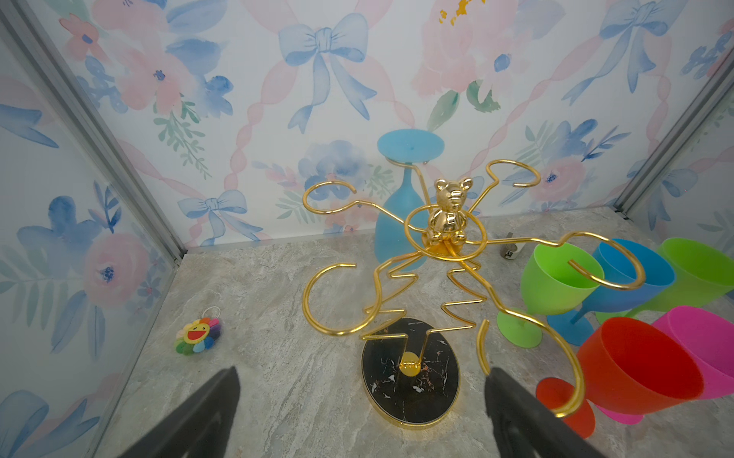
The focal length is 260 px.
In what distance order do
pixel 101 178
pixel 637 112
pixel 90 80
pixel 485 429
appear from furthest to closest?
pixel 637 112 → pixel 101 178 → pixel 90 80 → pixel 485 429

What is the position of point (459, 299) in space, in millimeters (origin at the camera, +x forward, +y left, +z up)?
(511, -195, -120)

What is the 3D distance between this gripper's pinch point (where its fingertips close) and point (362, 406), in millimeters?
348

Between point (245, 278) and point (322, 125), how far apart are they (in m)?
0.338

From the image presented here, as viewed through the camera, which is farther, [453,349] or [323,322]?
[323,322]

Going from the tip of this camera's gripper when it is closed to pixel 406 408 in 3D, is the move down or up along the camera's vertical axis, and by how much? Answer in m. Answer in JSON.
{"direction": "down", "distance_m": 0.179}

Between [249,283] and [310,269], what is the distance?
13.0cm

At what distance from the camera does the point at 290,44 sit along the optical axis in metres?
0.414

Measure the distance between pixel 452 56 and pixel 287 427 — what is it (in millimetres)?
622

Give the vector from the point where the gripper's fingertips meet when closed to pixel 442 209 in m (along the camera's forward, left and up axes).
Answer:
(0.108, -0.065, 0.070)

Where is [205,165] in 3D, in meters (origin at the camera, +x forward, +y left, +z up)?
(0.516, 0.312, 0.132)

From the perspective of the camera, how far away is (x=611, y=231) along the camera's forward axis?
0.642 meters

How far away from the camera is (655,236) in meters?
0.677

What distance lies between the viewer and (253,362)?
433mm

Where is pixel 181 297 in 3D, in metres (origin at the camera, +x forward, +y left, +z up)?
(0.520, 0.363, -0.116)

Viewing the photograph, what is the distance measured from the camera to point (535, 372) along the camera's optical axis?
0.416 m

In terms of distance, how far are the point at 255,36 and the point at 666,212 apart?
0.997m

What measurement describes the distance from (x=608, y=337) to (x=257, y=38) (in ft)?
2.040

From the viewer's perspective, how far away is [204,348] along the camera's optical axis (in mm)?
437

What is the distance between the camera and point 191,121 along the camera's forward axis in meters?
0.463

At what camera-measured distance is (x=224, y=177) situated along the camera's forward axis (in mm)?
538

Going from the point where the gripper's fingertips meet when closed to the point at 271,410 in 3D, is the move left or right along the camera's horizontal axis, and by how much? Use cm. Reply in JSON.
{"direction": "left", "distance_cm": 13.3}

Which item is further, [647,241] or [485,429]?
[647,241]

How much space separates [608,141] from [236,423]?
0.925m

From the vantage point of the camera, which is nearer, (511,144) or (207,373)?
(207,373)

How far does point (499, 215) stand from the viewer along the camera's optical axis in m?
0.708

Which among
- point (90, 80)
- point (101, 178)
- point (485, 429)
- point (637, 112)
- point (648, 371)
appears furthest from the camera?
point (637, 112)
